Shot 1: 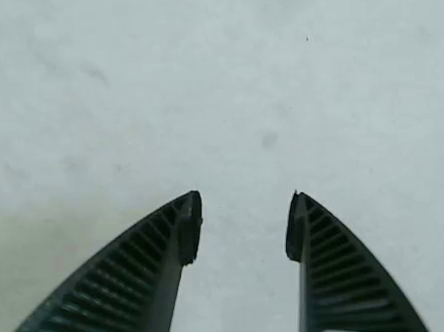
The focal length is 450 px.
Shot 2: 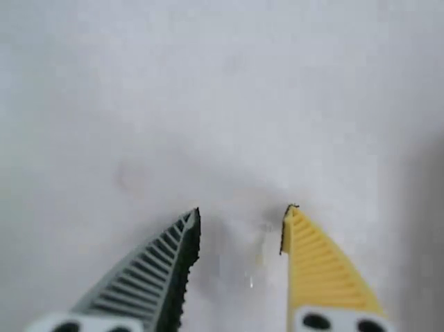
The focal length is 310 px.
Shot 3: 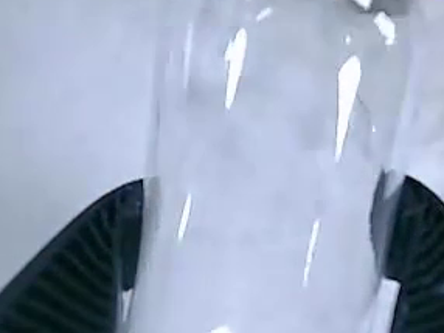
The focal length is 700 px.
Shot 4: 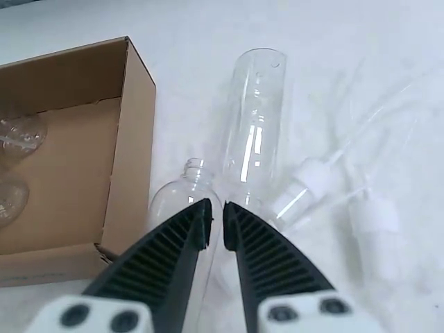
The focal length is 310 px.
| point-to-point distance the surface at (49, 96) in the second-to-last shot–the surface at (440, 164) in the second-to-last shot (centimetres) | 14.0 |
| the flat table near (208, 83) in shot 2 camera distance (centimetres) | 14.3 |
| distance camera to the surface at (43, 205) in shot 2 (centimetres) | 15.0 |
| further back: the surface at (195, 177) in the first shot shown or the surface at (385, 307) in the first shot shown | surface at (195, 177) in the first shot shown |
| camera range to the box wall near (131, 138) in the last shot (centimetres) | 20.4 |
